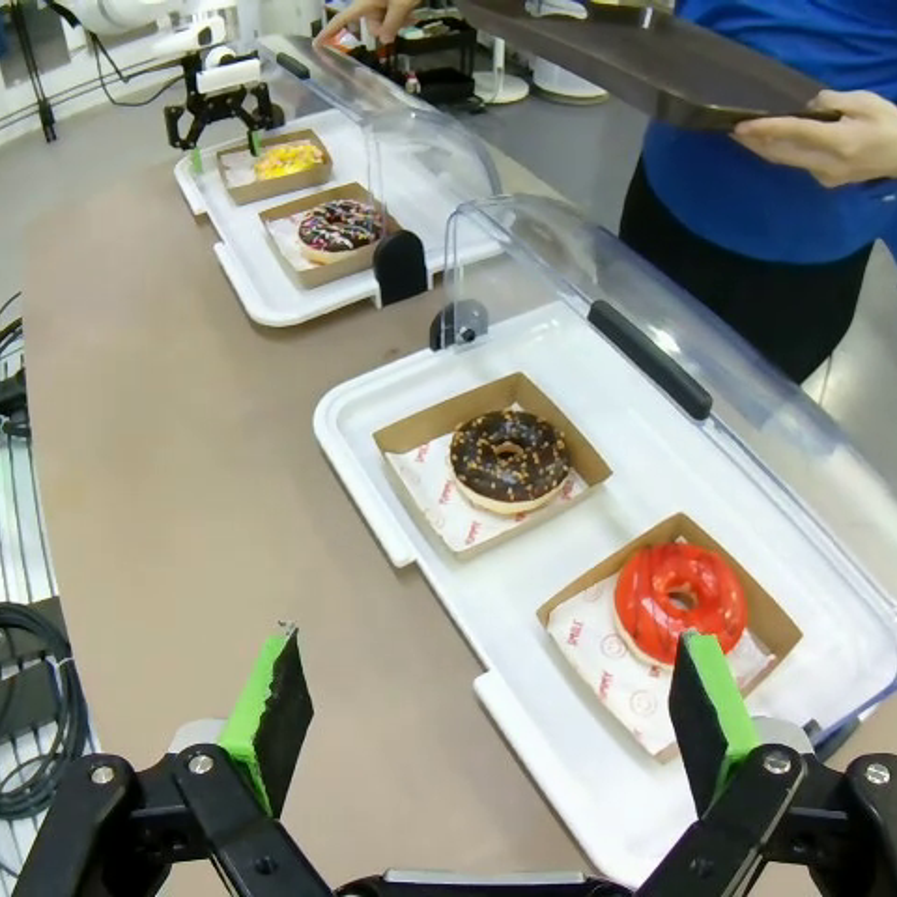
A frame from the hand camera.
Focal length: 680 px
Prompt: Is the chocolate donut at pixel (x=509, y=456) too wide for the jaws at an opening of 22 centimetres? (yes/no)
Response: no

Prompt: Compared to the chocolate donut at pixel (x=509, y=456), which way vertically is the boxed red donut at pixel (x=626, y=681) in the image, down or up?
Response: down

